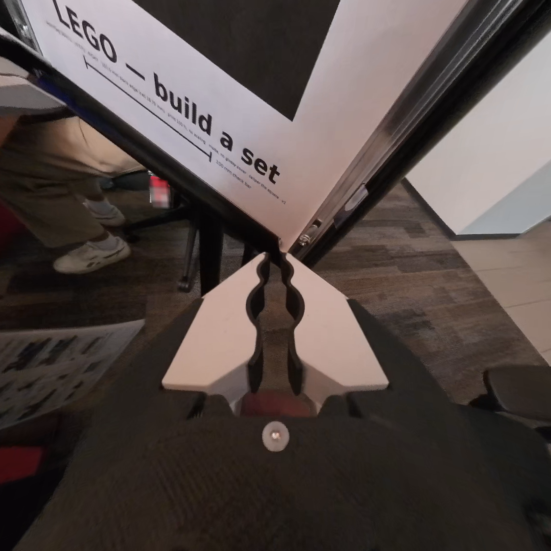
What distance is pixel (27, 366) from the camera at?
The camera is 45.3 centimetres from pixel (27, 366).
Give me the range from the camera to pixel (369, 157).
Roughly 10.3 centimetres.
I want to know how far pixel (457, 516) is from the camera.
It's 4.0 centimetres away.
What distance separates pixel (110, 189) from the camera?
132.3 centimetres from the camera.
